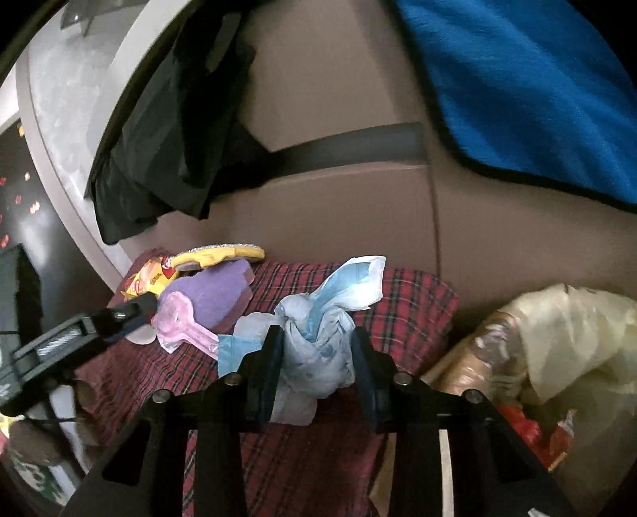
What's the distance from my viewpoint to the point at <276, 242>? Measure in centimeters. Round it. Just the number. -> 27
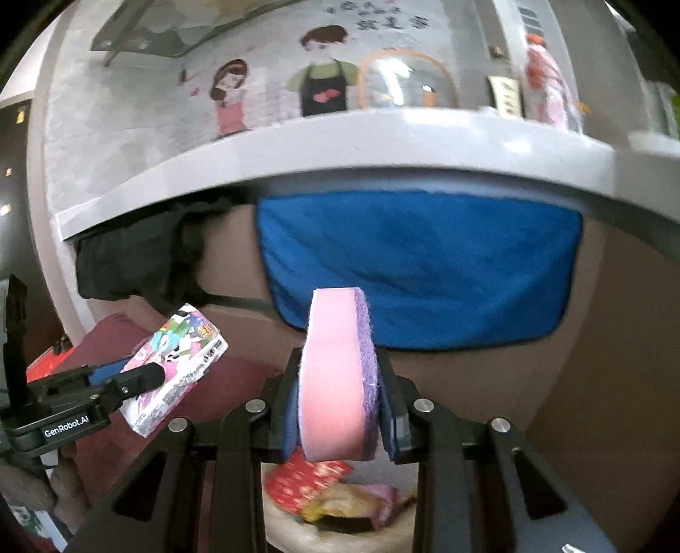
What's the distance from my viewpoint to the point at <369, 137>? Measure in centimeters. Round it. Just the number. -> 20
